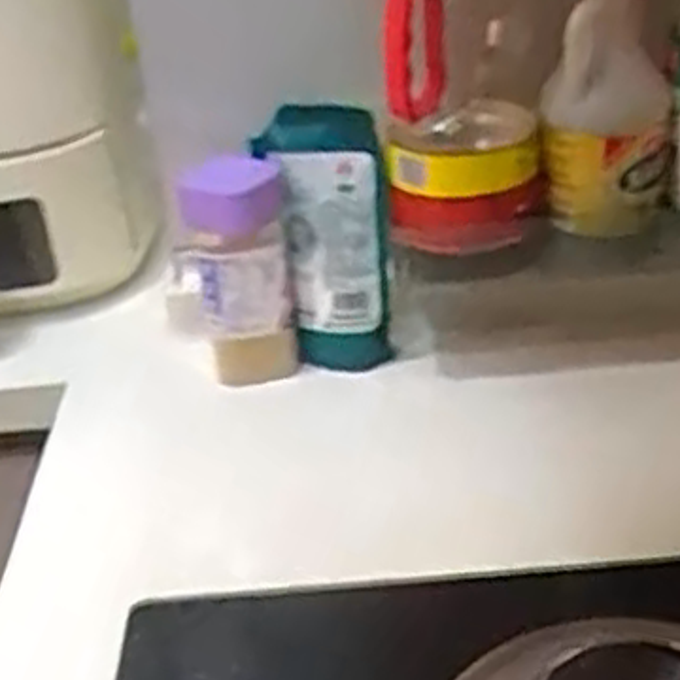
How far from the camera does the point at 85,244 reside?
1045mm

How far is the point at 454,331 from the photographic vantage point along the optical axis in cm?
95.8

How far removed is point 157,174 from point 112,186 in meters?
0.041

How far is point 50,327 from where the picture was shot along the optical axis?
1.062 m

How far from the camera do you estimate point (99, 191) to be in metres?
1.040

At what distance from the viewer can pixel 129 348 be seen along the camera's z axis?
997 millimetres

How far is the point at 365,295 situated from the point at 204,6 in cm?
23.7

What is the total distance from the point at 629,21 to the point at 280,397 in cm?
35.7

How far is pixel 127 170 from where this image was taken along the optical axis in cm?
103.7

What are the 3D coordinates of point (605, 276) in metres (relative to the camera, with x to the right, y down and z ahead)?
(0.183, -0.043, 0.854)

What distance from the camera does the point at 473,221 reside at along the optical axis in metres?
0.850

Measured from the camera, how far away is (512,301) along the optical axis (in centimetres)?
91.8

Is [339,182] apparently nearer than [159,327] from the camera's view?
Yes

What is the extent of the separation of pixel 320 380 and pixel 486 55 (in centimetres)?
26.6

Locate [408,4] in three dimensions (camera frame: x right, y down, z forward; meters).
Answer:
(0.044, -0.209, 0.803)

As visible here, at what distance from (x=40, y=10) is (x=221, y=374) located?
306 mm

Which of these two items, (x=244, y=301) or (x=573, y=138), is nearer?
(x=573, y=138)

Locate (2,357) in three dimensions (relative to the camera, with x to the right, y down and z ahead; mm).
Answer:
(-289, 17, 1070)

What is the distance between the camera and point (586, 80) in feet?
2.561

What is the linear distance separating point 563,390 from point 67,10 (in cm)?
47.2

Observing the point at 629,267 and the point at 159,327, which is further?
the point at 159,327
